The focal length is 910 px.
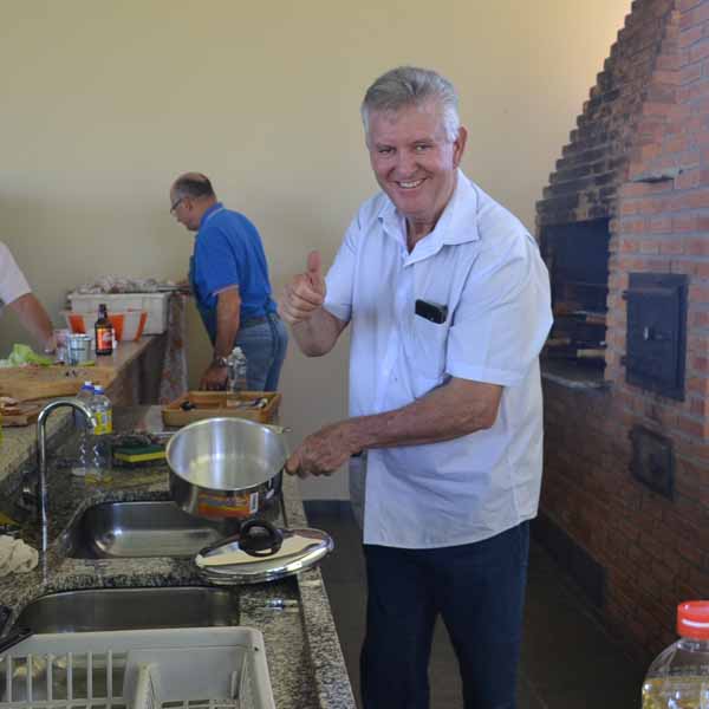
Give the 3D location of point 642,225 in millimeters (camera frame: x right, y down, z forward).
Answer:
(1049, -472, 3324)

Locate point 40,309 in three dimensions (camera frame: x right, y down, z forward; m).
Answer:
(-1.32, -0.19, 3.84)

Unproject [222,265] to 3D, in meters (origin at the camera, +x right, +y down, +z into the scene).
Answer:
(-0.57, -0.39, 3.97)

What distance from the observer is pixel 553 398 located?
4.28 meters

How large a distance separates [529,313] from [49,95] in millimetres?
3547

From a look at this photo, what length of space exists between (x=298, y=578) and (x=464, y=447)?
1.47 ft

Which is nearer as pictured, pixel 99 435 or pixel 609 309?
pixel 99 435

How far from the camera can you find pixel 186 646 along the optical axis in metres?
1.19

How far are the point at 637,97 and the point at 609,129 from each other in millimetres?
405

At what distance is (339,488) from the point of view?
4.94m

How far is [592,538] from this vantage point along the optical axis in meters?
3.78

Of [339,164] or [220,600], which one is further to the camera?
[339,164]

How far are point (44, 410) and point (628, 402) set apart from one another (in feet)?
7.65

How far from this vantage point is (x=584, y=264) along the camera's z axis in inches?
177

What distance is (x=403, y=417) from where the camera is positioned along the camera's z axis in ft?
5.75

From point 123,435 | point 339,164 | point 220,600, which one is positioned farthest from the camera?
point 339,164

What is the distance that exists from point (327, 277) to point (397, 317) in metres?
0.28

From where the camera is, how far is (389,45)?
4.62 metres

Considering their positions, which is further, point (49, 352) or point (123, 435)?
point (49, 352)

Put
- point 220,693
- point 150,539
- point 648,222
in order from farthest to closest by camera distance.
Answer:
point 648,222
point 150,539
point 220,693

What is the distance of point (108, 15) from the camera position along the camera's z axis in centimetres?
451

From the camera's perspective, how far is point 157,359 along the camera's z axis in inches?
191

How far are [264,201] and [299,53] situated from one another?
0.76 metres
